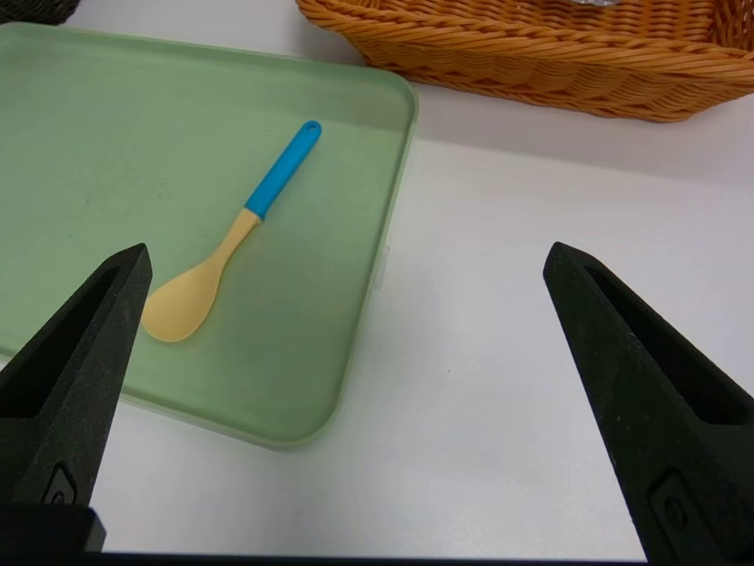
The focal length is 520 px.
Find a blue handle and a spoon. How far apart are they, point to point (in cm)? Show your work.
Blue handle: pixel (274, 182), depth ≈ 34.6 cm
Spoon: pixel (178, 305), depth ≈ 33.7 cm
Gap in the image plane ≈ 10.3 cm
Depth gap = 34.6 − 33.7 = 0.9 cm
Distance = √(gap in the image plane² + depth gap²) = √(10.3² + 0.9²) = 10.3 cm
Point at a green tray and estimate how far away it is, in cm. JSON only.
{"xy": [104, 140], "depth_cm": 40.0}
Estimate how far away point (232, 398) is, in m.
0.319
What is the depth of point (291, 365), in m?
0.320
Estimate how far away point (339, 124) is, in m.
0.373
